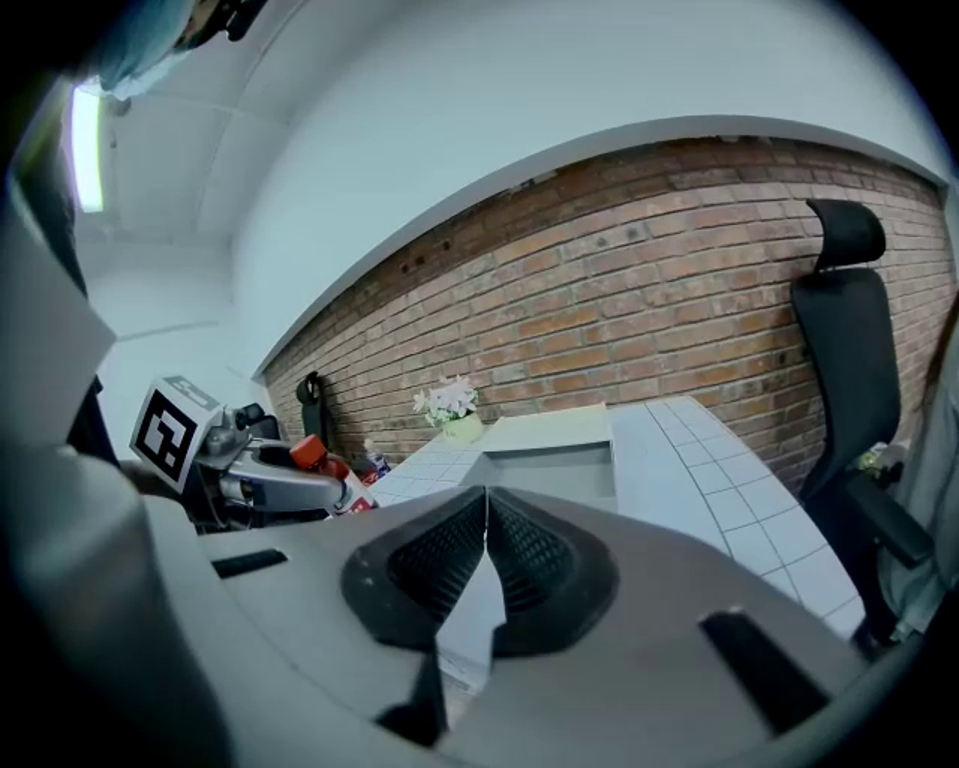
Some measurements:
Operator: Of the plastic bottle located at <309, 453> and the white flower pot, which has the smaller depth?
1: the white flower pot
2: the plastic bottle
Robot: 2: the plastic bottle
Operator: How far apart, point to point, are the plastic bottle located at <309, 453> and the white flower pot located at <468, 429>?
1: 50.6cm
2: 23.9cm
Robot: 1: 50.6cm
